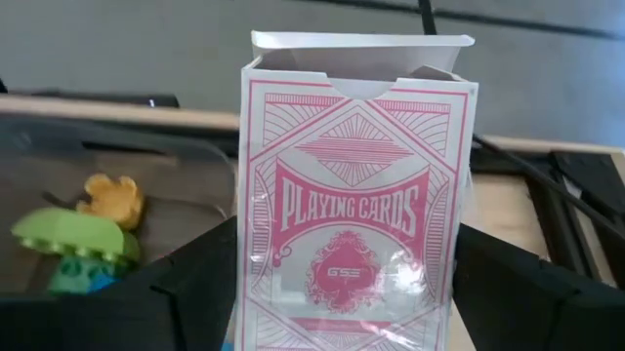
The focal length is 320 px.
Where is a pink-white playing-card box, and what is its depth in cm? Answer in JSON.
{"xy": [358, 103], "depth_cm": 8.4}
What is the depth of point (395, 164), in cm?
8.6
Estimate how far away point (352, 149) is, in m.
0.085
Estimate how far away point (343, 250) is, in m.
0.088
